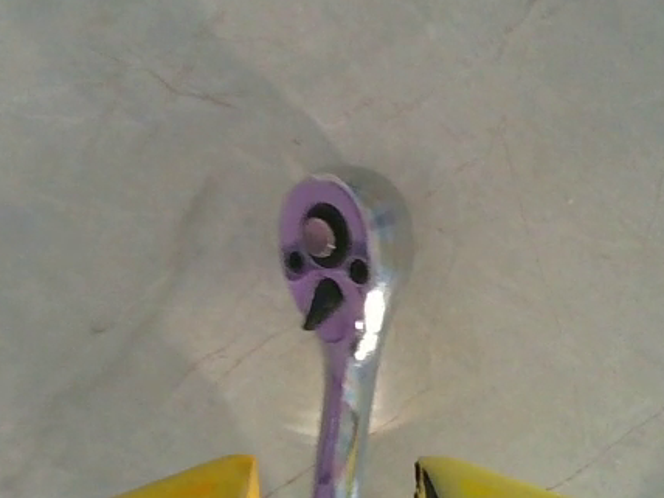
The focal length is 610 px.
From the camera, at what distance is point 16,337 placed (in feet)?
0.48

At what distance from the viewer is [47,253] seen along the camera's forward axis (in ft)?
0.48

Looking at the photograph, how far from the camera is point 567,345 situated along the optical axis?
14.0 centimetres

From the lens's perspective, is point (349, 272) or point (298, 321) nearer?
point (349, 272)

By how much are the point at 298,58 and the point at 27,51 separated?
6.4 centimetres

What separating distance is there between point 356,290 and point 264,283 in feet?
0.10

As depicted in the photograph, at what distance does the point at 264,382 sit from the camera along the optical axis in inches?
5.70

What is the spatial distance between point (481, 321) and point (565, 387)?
25mm

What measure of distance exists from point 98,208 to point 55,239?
13 mm

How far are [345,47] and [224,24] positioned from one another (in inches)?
1.10

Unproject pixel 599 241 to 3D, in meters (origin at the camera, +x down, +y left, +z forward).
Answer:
(-0.002, -0.060, 0.138)

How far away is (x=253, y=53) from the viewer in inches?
5.45

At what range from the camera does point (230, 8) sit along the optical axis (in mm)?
138

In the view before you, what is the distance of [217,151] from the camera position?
0.14m

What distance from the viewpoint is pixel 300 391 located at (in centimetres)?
14.5

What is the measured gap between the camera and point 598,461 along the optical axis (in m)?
0.14

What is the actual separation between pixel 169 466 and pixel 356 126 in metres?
0.09

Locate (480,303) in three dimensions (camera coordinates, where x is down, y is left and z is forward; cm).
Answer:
(1.3, -3.4, 14.0)

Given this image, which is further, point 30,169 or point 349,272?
point 30,169

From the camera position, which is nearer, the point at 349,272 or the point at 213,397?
the point at 349,272

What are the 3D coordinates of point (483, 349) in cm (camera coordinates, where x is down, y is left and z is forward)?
(2.3, -3.5, 14.1)
